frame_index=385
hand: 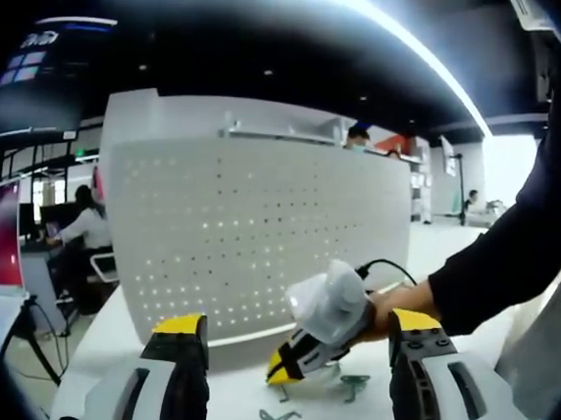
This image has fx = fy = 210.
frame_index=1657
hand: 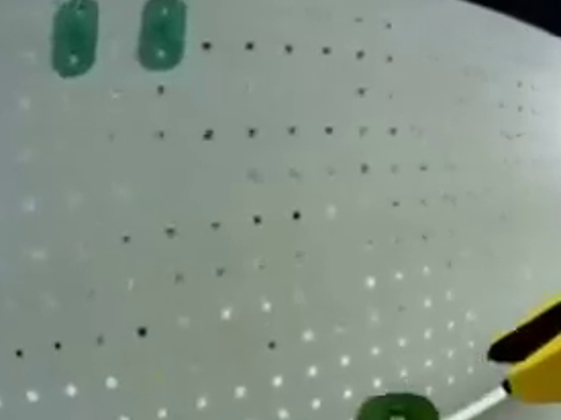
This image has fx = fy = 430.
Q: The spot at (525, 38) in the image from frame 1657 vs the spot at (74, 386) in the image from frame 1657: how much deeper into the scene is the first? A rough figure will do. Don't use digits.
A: one hundred twenty-eight millimetres
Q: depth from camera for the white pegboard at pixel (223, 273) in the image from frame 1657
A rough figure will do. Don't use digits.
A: two hundred forty-nine millimetres
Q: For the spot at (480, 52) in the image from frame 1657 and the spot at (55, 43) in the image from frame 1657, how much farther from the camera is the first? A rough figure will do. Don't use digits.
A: one hundred seventeen millimetres
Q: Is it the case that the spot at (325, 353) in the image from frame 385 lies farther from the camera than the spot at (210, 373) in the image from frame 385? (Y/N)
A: N
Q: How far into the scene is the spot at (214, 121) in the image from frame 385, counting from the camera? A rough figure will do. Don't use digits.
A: two thousand five hundred ninety-eight millimetres
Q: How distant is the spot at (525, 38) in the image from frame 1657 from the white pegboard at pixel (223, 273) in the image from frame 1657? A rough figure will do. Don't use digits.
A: three hundred forty-three millimetres
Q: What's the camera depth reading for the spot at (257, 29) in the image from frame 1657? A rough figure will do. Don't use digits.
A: two hundred forty-seven millimetres
